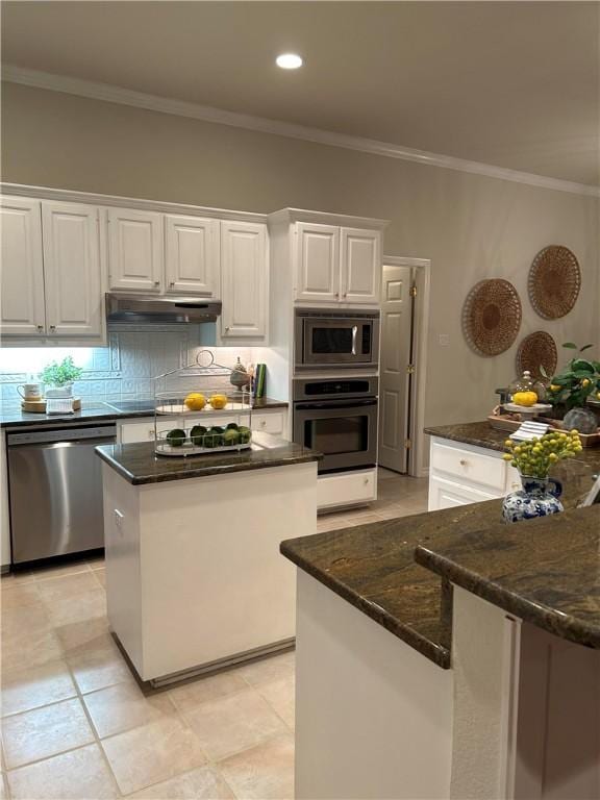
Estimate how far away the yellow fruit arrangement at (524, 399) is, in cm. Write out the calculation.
Edges: (511, 398), (537, 398)
Physical span ≈ 13.7 cm
Apparent span = 537 - 511 = 26 px
Focal length ≈ 590 px
Depth = focal length * physical span / apparent span = 590 * 13.7 / 26 = 310.9 cm
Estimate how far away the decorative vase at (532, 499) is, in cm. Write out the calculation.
Edges: (502, 504), (562, 505)
Physical span ≈ 15.5 cm
Apparent span = sqrt((562 - 502)^2 + (505 - 504)^2) = 60 px
Depth = focal length * physical span / apparent span = 590 * 15.5 / 60 = 152.4 cm
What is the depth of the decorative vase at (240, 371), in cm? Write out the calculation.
Edges: (239, 358), (239, 390)
Physical span ≈ 24.8 cm
Apparent span = 390 - 358 = 32 px
Depth = focal length * physical span / apparent span = 590 * 24.8 / 32 = 457.2 cm
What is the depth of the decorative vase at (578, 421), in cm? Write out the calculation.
Edges: (562, 421), (597, 421)
Physical span ≈ 16.7 cm
Apparent span = 597 - 562 = 35 px
Depth = focal length * physical span / apparent span = 590 * 16.7 / 35 = 281.5 cm
